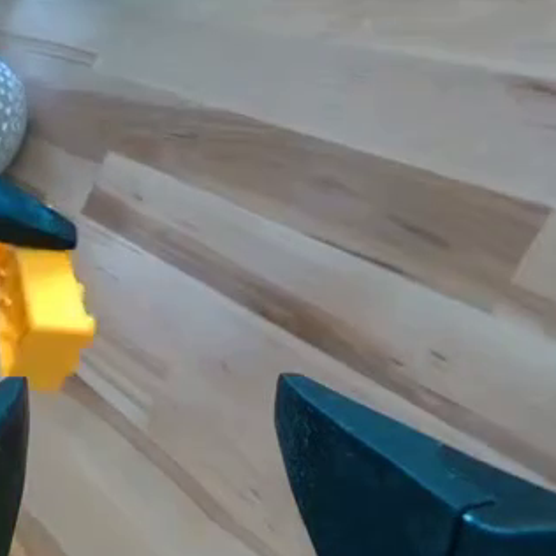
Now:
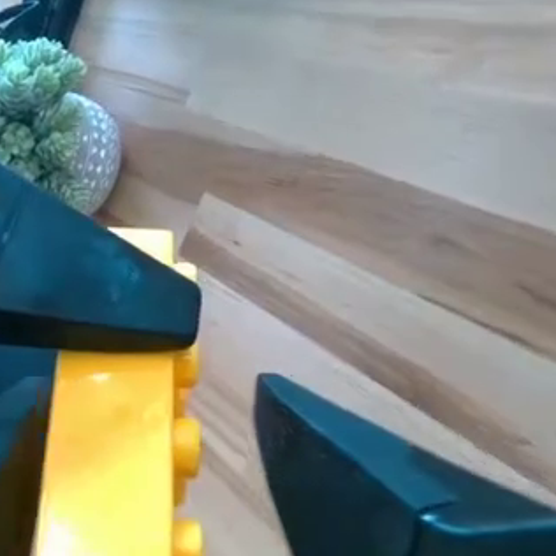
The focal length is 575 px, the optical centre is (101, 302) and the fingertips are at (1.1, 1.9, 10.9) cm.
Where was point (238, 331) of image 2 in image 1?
[141, 284]
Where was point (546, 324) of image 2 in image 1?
[416, 252]
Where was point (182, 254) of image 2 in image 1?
[85, 212]
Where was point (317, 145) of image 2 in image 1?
[217, 99]
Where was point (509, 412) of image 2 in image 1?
[383, 336]
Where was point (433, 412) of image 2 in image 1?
[315, 342]
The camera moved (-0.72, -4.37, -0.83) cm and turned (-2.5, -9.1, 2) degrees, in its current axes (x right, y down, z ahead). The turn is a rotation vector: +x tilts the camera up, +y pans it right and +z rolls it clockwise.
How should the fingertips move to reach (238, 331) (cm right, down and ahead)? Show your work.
In image 1: (141, 284)
Lens distortion: small
With the camera's turn undone = (141, 284) rotated by (2.5, 9.1, -2) degrees = (234, 255)
Parallax in y = 255 - 331 = -76 px
Pixels from centre = 255 - 302 = -47 px
Depth = (focal length * move down - pixels from centre * move ahead) / parallax = (575 * (-4.37) - (-47) * (-0.83)) / (-76) = (-2512.75 - 39.01) / (-76) = -2551.76 / (-76) = 33.6 cm
Right of the camera = (x - centre x) * depth / focal length = (238 - 101) * 33.6 / 575 = 8.0 cm
Down from the camera = (y - centre y) * depth / focal length = (331 - 302) * 33.6 / 575 = 1.7 cm
Offset = (right, down, depth) - fingertips = (8.0, 1.7, 33.6) - (1.1, 1.9, 10.9) = (6.9, -0.2, 22.7) cm
Between the fingers? no
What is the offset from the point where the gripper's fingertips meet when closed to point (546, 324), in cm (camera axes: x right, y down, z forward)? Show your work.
In image 1: (416, 252)
Lens distortion: small
With the camera's turn undone = (416, 252) rotated by (2.5, 9.1, -2) degrees = (547, 206)
Parallax in y = 206 - 324 = -118 px
Pixels from centre = 206 - 302 = -96 px
Depth = (focal length * move down - pixels from centre * move ahead) / parallax = (575 * (-4.37) - (-96) * (-0.83)) / (-118) = (-2512.75 - 79.68) / (-118) = -2592.43 / (-118) = 22.0 cm
Right of the camera: about 17.3 cm
Down from the camera: about 0.9 cm
Offset = (right, down, depth) - fingertips = (17.3, 0.9, 22.0) - (1.1, 1.9, 10.9) = (16.2, -1.0, 11.1) cm
Between the fingers? no
